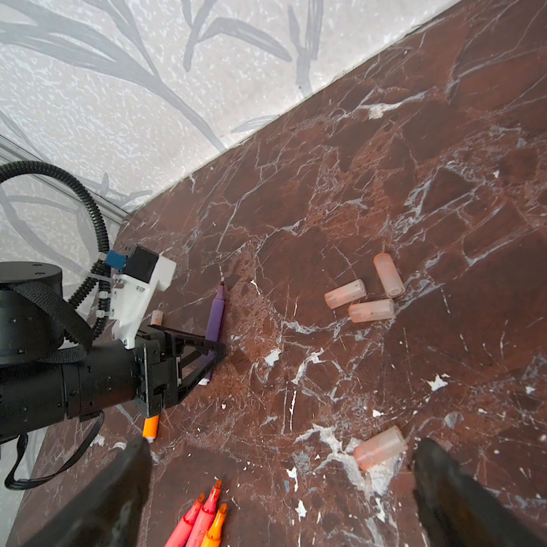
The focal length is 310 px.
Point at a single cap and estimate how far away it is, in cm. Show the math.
Location: (378, 447)
Edge pixels: (356, 462), (403, 436)
Span in pixels = sqrt((403 - 356)^2 + (462 - 436)^2) = 54 px
Real span: about 3.8 cm
Distance from the camera = focal length * real span / span in pixels = 310 * 3.8 / 54 = 21.8 cm
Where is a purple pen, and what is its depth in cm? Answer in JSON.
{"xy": [216, 316], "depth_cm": 38.7}
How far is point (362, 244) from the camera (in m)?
0.306
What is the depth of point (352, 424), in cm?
24.7
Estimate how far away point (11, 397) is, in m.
0.226
